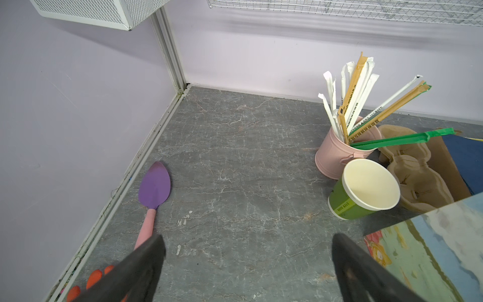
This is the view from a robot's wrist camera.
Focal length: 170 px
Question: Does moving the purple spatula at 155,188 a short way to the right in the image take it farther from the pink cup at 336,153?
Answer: no

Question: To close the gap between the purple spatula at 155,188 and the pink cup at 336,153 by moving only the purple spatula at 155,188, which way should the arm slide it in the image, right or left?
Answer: right

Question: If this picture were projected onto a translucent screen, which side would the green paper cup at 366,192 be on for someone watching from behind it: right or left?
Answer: left

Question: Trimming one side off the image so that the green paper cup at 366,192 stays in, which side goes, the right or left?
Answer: left

